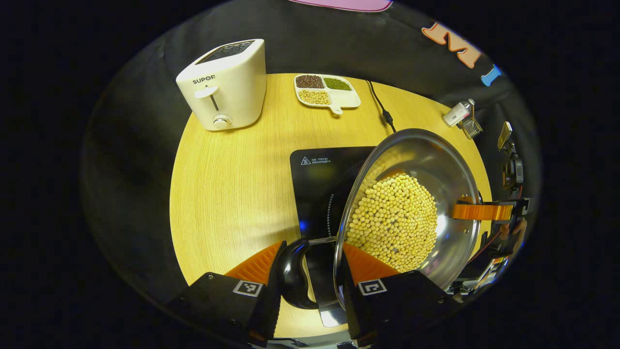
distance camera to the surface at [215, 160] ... 0.230 m.
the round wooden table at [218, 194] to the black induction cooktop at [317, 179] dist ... 0.157 m.
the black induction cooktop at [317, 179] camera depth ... 0.199 m.
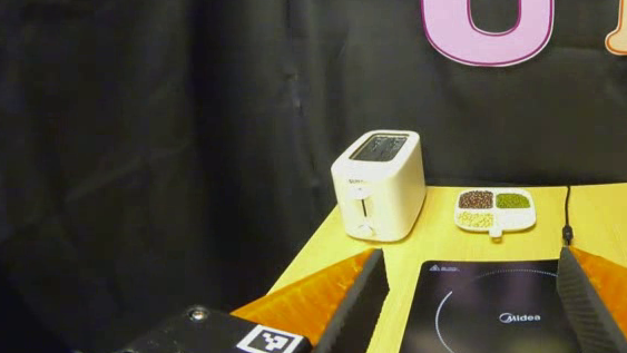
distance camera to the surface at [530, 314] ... 0.343 m.
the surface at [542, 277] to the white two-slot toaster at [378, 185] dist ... 0.290 m.
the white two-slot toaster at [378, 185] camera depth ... 0.556 m.
